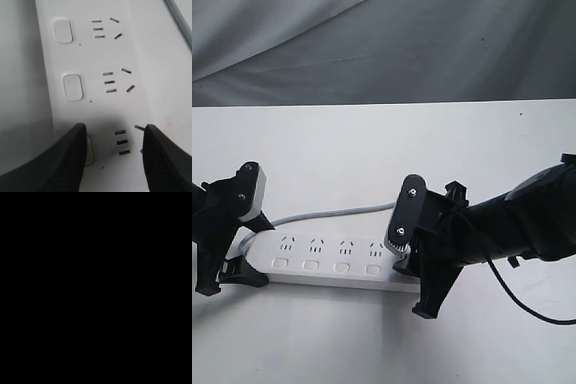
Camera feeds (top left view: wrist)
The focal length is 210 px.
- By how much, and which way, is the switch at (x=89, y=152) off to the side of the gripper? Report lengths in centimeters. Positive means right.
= -1.6
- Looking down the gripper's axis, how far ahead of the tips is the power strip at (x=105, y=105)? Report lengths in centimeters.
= 2.7
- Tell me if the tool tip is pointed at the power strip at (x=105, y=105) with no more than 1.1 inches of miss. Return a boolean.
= true
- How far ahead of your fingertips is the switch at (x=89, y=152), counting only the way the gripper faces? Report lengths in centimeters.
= 0.8
